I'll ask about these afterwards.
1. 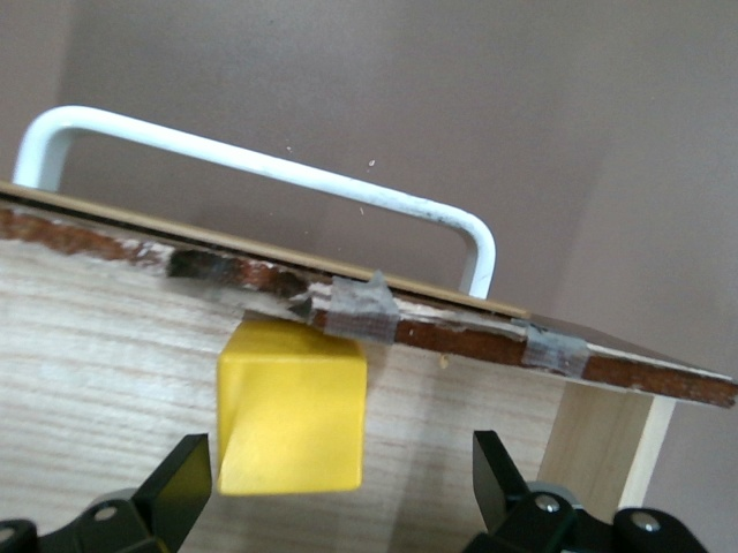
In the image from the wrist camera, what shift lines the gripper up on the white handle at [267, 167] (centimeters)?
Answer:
left 2.5 centimeters, up 9.8 centimeters
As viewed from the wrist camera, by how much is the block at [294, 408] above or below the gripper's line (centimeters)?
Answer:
up 2.1 centimeters
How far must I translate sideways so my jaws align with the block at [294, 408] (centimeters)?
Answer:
left 1.4 centimeters
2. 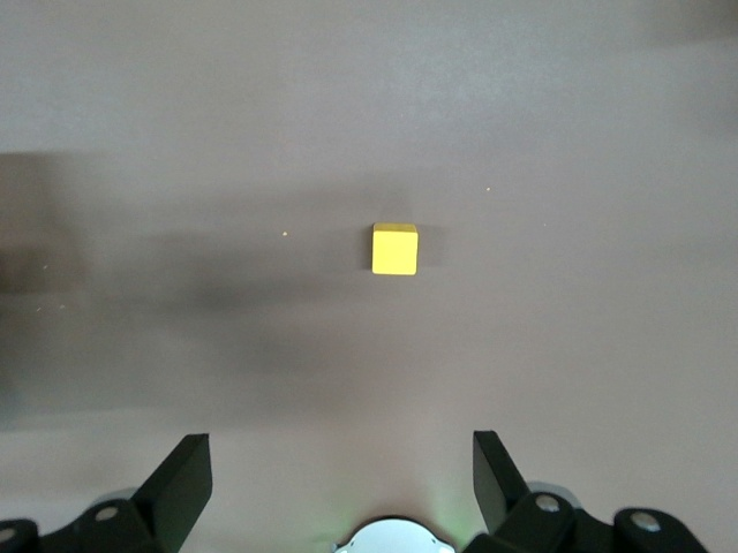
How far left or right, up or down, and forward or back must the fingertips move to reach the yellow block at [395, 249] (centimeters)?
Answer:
right 4.0 centimeters, up 5.3 centimeters, forward 34.0 centimeters
